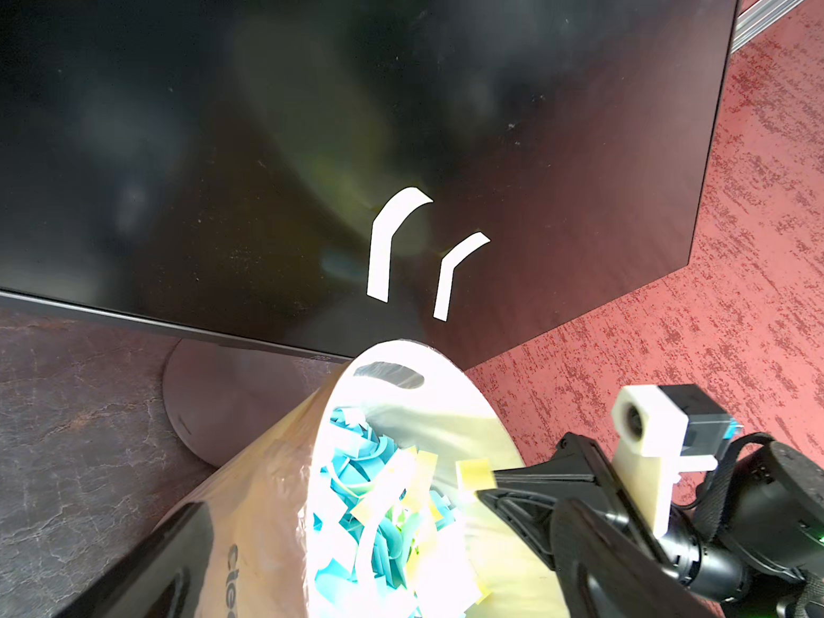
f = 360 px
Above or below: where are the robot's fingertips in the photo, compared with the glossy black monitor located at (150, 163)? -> below
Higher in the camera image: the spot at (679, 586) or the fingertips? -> the fingertips
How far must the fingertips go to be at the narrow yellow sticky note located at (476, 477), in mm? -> 186
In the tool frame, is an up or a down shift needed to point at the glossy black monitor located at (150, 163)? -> up
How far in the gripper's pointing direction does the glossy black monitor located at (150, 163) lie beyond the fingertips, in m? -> 0.100
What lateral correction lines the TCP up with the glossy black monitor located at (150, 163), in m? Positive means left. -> 0.098
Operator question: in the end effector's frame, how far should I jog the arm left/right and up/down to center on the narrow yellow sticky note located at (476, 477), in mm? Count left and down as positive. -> (-68, 127)
